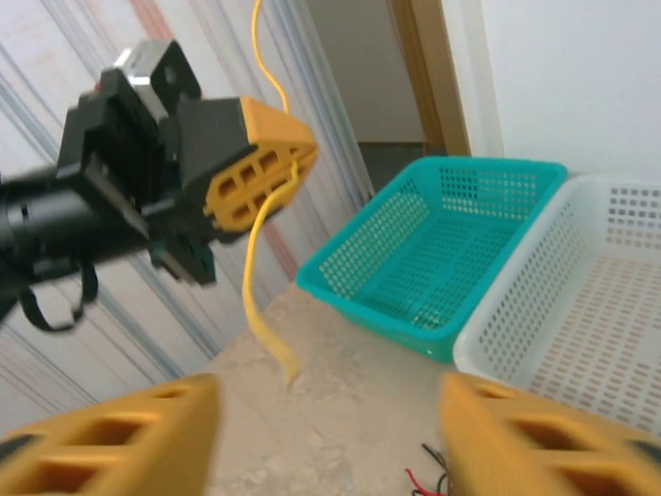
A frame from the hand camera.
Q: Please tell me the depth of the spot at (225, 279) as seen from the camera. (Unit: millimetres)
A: The spot at (225, 279) sits about 754 mm away.
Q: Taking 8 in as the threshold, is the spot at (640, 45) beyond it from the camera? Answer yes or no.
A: yes
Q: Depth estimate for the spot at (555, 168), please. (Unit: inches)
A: It's roughly 22.2 in from the lens.
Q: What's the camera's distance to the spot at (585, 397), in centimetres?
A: Somewhere near 41.3 cm.
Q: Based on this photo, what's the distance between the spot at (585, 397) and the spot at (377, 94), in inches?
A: I'd say 101.3 in.
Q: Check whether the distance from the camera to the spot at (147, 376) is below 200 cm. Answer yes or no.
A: yes
